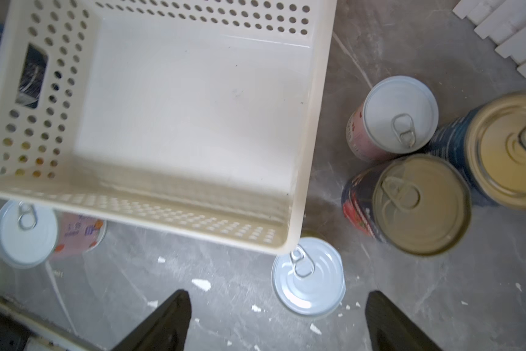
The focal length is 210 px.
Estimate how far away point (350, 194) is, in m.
0.222
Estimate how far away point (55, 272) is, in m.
0.283
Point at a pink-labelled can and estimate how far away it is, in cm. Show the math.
Pixel: (393, 122)
Opposite edges: (364, 100), (423, 145)
Apparent size = √((423 - 364)² + (145 - 100)²) = 74 px
Real size ≈ 7.0 cm
Depth = focal length × real size / apparent size = 210 × 7.0 / 74 = 19.9 cm
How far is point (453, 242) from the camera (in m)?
0.155
